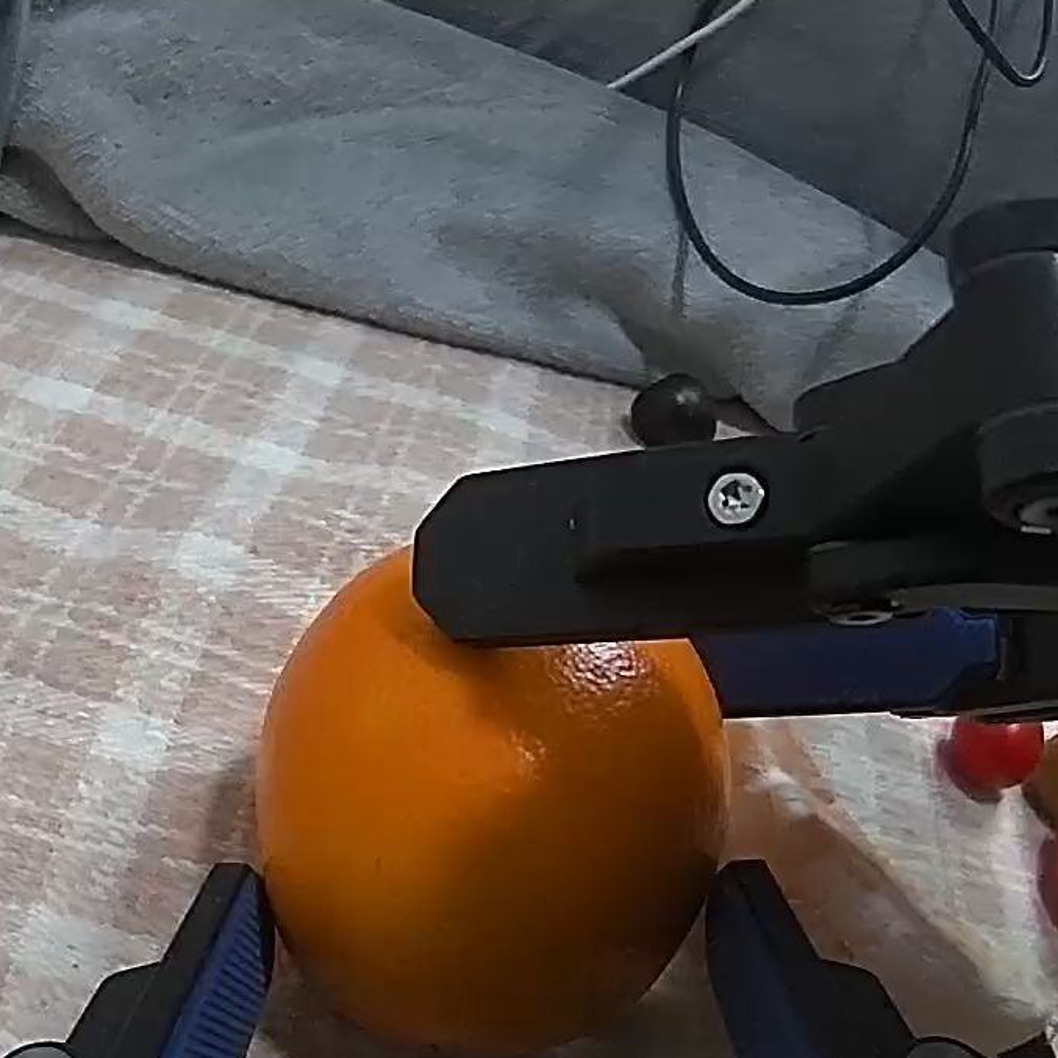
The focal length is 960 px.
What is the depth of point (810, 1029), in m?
0.08
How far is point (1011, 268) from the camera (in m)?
0.05
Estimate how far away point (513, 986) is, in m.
0.11
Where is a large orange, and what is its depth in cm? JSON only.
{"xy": [488, 838], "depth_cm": 10.4}
